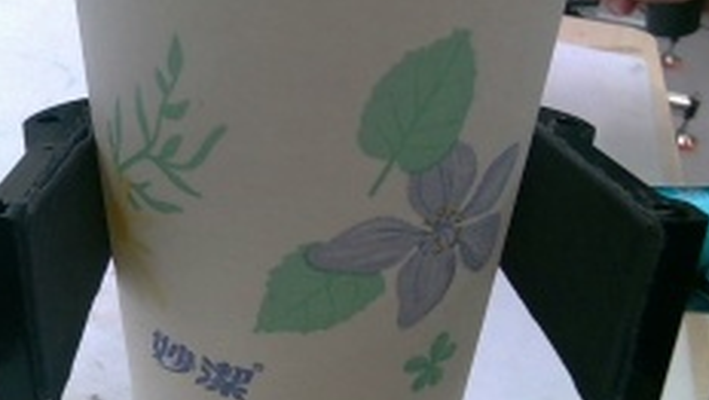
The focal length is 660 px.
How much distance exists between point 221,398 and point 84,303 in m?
0.021

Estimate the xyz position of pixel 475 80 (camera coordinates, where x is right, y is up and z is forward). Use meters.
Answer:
(0.012, 0.012, 0.068)

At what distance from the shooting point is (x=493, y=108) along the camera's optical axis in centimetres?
7.1

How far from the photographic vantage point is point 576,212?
8.4 centimetres

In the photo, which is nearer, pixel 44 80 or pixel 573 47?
pixel 44 80

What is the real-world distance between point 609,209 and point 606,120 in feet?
1.083

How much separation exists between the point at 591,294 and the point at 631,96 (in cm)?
37.3

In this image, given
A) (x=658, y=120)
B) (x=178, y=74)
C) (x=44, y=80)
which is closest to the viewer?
(x=178, y=74)

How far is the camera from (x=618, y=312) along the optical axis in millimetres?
77

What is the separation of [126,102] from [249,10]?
0.020m

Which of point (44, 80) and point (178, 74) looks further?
point (44, 80)

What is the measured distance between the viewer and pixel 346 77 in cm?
6.2

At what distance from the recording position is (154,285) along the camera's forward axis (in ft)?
0.255

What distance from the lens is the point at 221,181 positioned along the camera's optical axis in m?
0.067

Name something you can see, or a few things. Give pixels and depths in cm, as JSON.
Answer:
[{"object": "purple flower", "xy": [432, 245], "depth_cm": 7.5}]

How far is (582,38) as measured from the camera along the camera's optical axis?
506 millimetres

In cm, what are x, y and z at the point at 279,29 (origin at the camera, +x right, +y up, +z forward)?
(-0.7, 1.6, 5.9)

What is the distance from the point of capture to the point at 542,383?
0.740 feet
